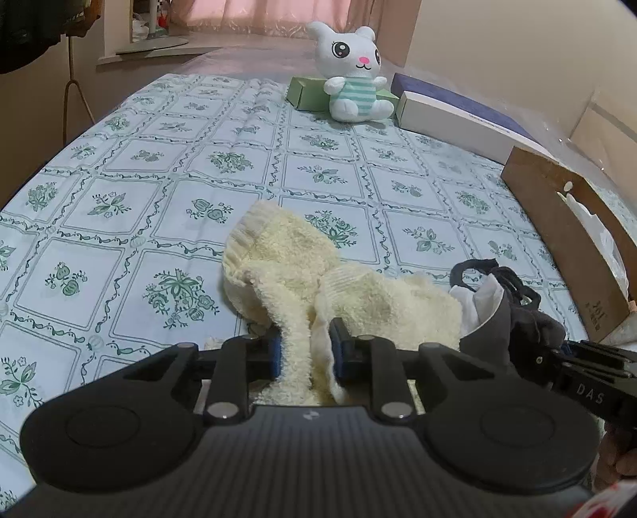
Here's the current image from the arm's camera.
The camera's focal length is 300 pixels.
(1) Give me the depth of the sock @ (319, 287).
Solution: Approximately 15.6 centimetres.
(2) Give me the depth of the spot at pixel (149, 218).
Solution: Approximately 22.1 centimetres.
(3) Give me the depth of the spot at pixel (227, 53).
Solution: Approximately 74.9 centimetres.
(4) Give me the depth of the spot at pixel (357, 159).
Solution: Approximately 35.0 centimetres.
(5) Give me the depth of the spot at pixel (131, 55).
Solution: Approximately 96.8 centimetres.
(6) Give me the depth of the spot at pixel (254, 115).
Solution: Approximately 40.3 centimetres.
